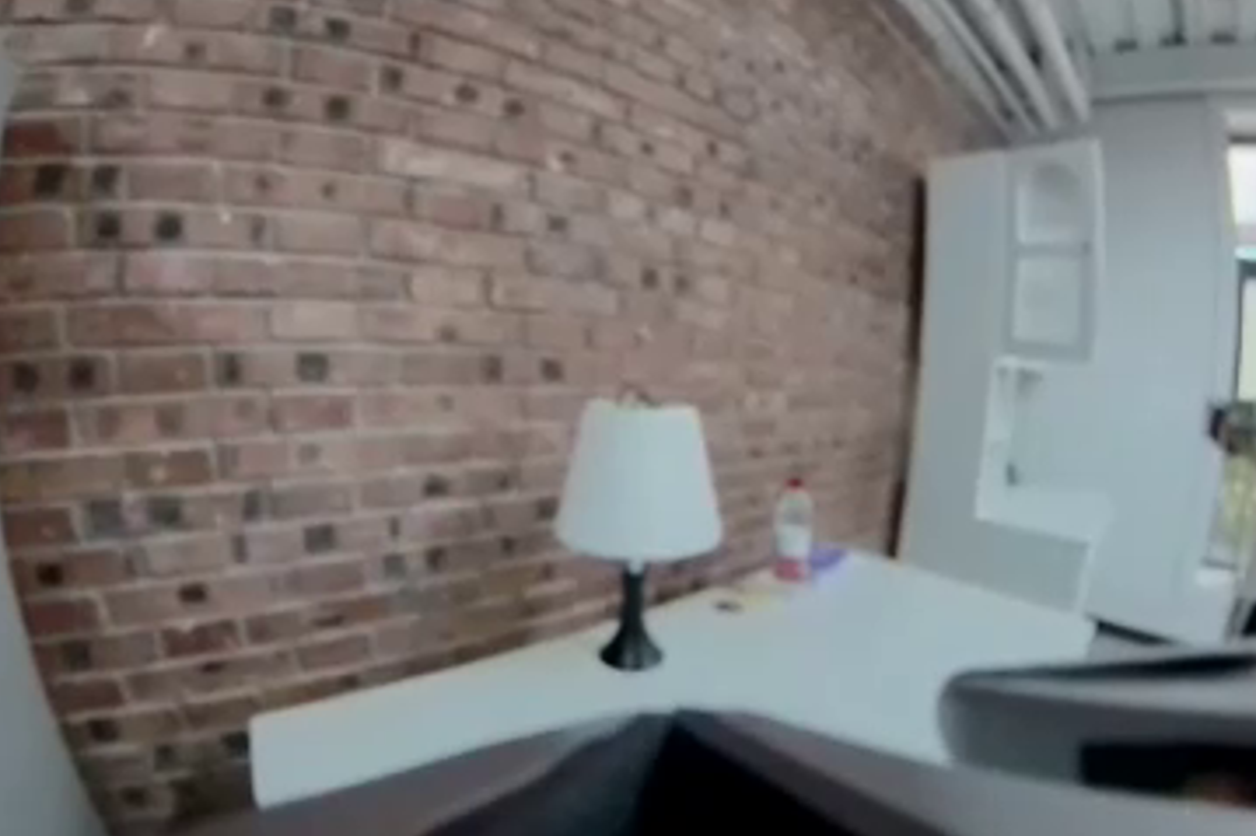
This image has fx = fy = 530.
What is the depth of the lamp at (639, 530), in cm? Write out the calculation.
Actual span ≈ 18.5 cm
Edges: (566, 545), (717, 515)
Apparent span = √((717 − 566)² + (545 − 515)²) = 154 px
Distance = focal length × actual span / apparent span = 530 × 18.5 / 154 = 63.7 cm
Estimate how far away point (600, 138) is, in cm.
82.8
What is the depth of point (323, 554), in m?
0.65
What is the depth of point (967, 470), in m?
1.53
